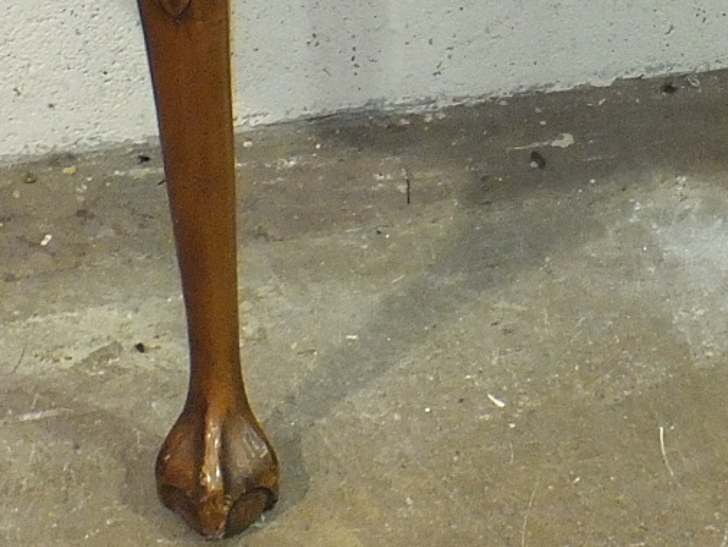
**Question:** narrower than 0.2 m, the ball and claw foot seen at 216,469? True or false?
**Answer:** true

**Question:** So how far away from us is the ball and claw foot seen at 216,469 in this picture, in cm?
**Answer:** Roughly 232.1 cm from the viewpoint.

